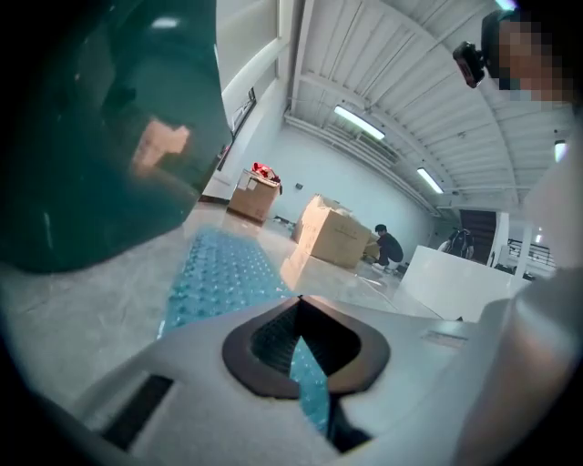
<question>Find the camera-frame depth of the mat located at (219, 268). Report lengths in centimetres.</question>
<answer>about 44.6 cm</answer>
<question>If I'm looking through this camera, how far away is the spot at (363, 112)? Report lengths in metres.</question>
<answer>about 2.066 m</answer>
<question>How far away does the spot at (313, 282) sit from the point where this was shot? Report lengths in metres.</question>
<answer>about 0.693 m</answer>
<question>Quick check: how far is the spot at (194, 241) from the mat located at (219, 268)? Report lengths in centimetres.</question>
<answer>about 22.0 cm</answer>
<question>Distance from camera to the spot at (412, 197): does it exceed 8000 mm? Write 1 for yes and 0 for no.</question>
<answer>0</answer>
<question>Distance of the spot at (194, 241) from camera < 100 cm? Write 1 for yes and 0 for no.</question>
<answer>1</answer>
